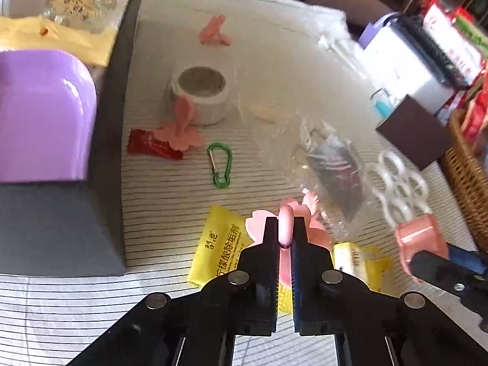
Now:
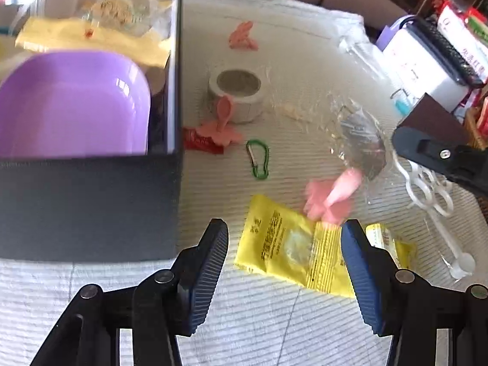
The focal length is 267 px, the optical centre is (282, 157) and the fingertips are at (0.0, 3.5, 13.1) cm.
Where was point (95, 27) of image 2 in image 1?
[51, 25]
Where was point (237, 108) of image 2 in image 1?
[197, 110]
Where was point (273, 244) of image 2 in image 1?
[230, 261]
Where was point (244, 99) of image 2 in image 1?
[206, 101]
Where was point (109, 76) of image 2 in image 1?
[59, 77]
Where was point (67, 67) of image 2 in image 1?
[20, 67]
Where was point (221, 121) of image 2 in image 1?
[180, 124]
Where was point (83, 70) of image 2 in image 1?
[35, 70]
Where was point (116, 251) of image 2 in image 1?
[62, 269]
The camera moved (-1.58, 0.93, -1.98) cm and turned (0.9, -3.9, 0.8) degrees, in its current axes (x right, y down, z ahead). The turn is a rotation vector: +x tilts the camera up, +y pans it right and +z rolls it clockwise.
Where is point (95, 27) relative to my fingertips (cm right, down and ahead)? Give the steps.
In image 1: (51, 25)
Lens distortion: too large to triangulate
Depth by eye ≈ 14.8 cm
Right of the camera ≈ -14.3 cm
Down from the camera ≈ -9.9 cm
Offset = (right, down, depth) - fingertips = (-14.3, -9.9, 14.8) - (0.0, 3.5, 13.1) = (-14.3, -13.4, 1.7) cm
Is that point where the fingertips would close? no
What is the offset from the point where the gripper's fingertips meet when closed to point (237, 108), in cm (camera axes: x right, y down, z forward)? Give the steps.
In image 1: (197, 110)
Lens distortion: too large to triangulate
Depth by eye ≈ 24.5 cm
Right of the camera ≈ -4.3 cm
Down from the camera ≈ -4.5 cm
Offset = (right, down, depth) - fingertips = (-4.3, -4.5, 24.5) - (0.0, 3.5, 13.1) = (-4.3, -8.0, 11.4) cm
Is that point where the fingertips would close? no
